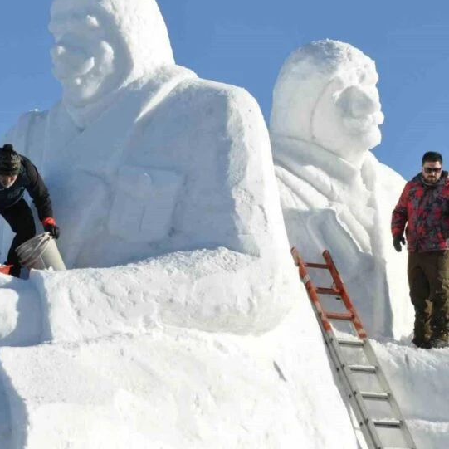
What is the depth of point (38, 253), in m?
13.384
